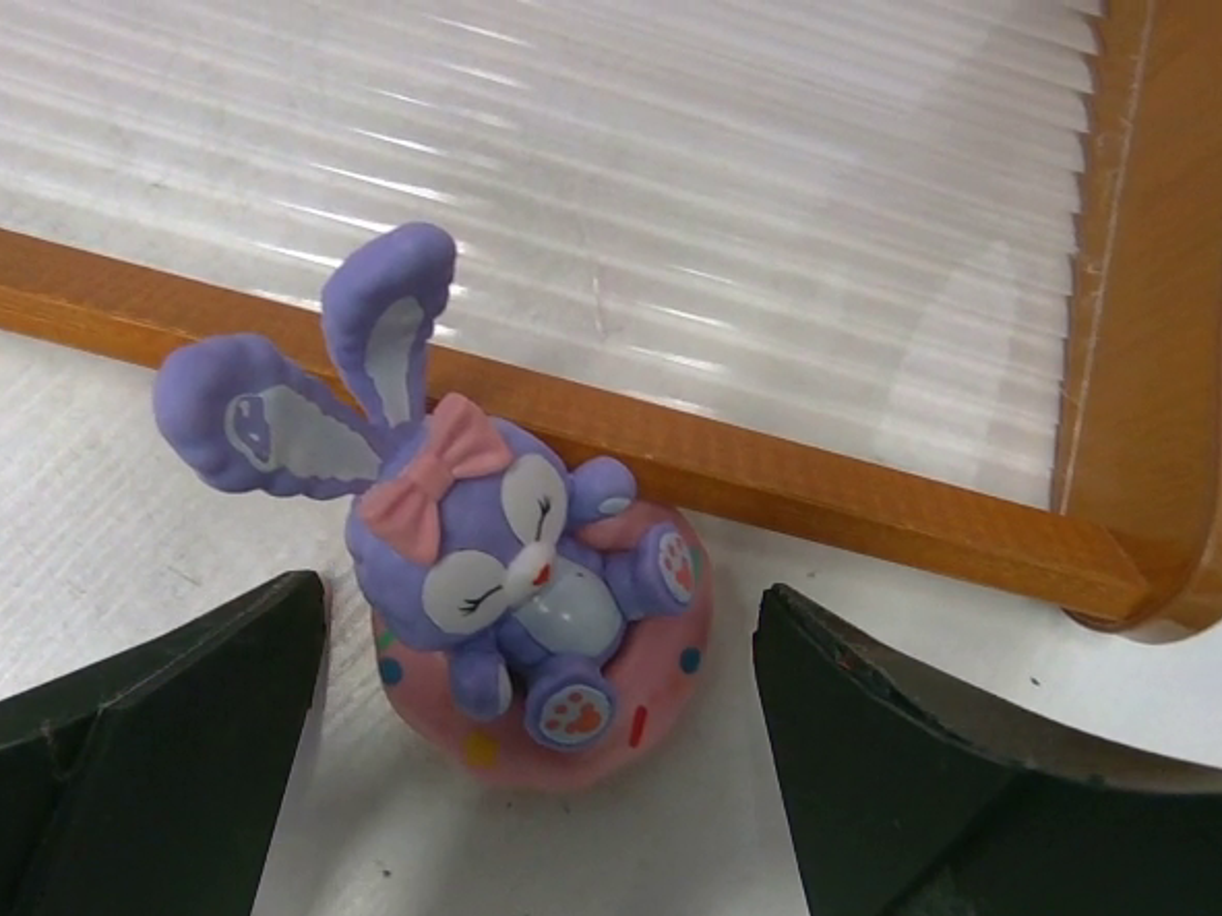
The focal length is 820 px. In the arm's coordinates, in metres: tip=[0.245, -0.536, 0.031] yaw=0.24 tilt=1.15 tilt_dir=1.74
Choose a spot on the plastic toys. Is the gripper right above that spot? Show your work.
Plastic toys: at (505, 600)
Where the gripper would land: (535, 599)
Error right in the picture ≈ -0.007 m
Error up in the picture ≈ -0.005 m
Picture right, in the arm's axes = (cos(yaw), sin(yaw)) = (cos(0.24), sin(0.24)) = (0.971, 0.238)
Picture up, in the arm's axes = (-sin(yaw), cos(yaw)) = (-0.238, 0.971)
Move = error right × picture right + error up × picture up = -0.007 × (0.971, 0.238) + (-0.005) × (-0.238, 0.971) = (-0.006, -0.007) m
Target = tip + move = (0.245, -0.536) + (-0.006, -0.007) = (0.239, -0.543) m
Length of the move = √((-0.006)² + (-0.007)²) = 0.009 m
Lined up (within 0.02 m)? 0.009 < 0.02, so yes
